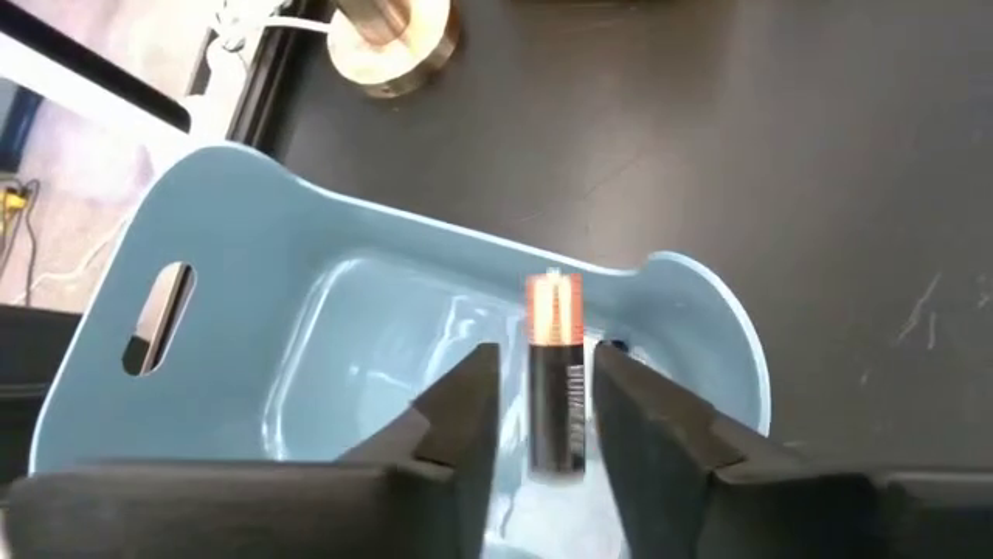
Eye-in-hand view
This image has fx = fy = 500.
lateral correction for the blue bin at [357, 342]: left
the blue bin at [357, 342] along-axis offset from fingertips: 20.5 centimetres
fingertip-to-dark battery at [554, 407] distance: 0.9 centimetres
